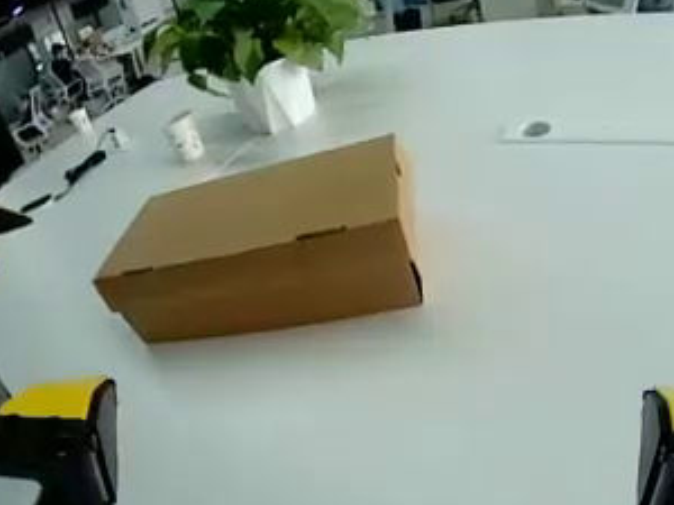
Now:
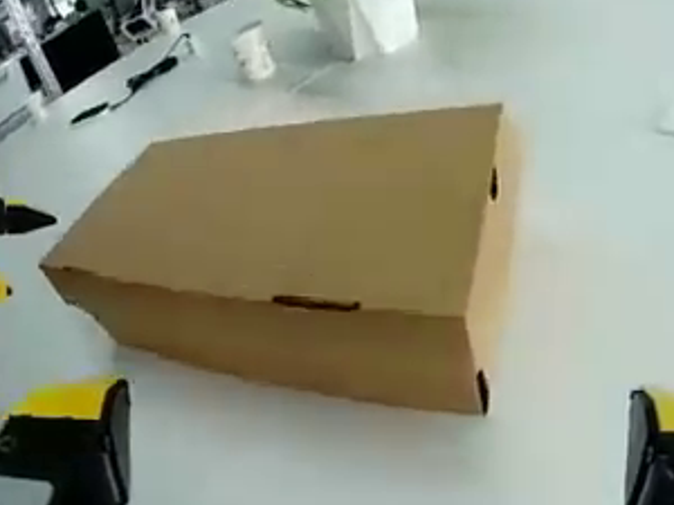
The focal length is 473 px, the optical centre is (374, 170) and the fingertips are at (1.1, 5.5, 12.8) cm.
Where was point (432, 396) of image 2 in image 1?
[381, 291]
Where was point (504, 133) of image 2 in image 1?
[398, 147]
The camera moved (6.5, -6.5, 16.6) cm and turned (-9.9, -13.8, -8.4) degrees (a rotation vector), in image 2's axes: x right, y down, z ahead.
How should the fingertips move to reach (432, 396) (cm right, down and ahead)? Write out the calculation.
Same point in image 1: (381, 291)
Lens distortion: too large to triangulate
Depth by eye ≈ 20.6 cm
Right of the camera ≈ 2.7 cm
Down from the camera ≈ 10.8 cm
Offset = (right, down, depth) - fingertips = (2.7, 10.8, 20.6) - (1.1, 5.5, 12.8) = (1.6, 5.3, 7.8) cm
If I closed now, would that point be between the fingertips? no
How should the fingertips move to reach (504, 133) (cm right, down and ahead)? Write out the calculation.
Same point in image 1: (398, 147)
Lens distortion: small
Without the rotation = (398, 147) rotated by (9.9, 13.8, 8.4) degrees = (528, 73)
Parallax in y = 73 - 133 = -60 px
Pixels from centre = 73 - 170 = -97 px
Depth = (focal length × move down - pixels from centre × move ahead) / parallax = (473 × (-6.5) - (-97) × 16.6) / (-60) = (-3074.5 - (-1610.2)) / (-60) = -1464.3 / (-60) = 24.4 cm
Right of the camera ≈ 6.9 cm
Down from the camera ≈ -1.9 cm
Offset = (right, down, depth) - fingertips = (6.9, -1.9, 24.4) - (1.1, 5.5, 12.8) = (5.8, -7.4, 11.6) cm
If I closed now, would that point be between the fingertips? no
